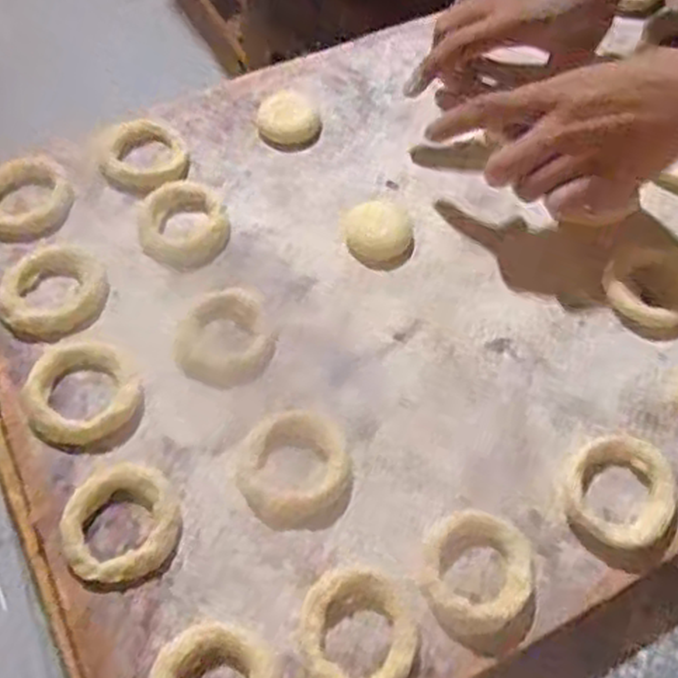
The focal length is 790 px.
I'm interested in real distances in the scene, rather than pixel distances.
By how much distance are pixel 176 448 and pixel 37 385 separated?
0.282 ft

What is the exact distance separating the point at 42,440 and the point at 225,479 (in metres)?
0.102

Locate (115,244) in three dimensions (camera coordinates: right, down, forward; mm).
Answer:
(-139, -59, 497)

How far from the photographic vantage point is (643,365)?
470 millimetres

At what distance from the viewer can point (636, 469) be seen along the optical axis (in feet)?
1.440

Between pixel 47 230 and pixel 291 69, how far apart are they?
216 mm

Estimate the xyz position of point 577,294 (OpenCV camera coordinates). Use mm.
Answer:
(151, -28, 495)

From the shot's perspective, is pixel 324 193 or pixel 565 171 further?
pixel 324 193

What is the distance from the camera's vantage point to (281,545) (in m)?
0.420

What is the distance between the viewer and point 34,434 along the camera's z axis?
0.444 meters

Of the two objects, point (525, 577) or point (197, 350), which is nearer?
point (525, 577)

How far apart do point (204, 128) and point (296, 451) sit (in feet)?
0.802

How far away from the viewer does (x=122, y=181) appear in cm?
51.7

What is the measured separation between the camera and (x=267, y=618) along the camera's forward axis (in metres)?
0.403

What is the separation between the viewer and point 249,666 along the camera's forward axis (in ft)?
1.260

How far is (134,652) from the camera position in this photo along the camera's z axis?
39.6 centimetres

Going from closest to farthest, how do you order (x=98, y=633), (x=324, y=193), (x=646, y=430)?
1. (x=98, y=633)
2. (x=646, y=430)
3. (x=324, y=193)

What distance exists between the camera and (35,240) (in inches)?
19.63

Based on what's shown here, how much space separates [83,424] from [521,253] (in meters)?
0.285

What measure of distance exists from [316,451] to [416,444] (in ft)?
0.185

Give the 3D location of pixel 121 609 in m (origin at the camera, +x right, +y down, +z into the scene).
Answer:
(-0.107, 0.133, 0.403)

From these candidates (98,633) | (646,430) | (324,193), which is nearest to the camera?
(98,633)

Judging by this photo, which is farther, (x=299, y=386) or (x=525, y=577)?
(x=299, y=386)
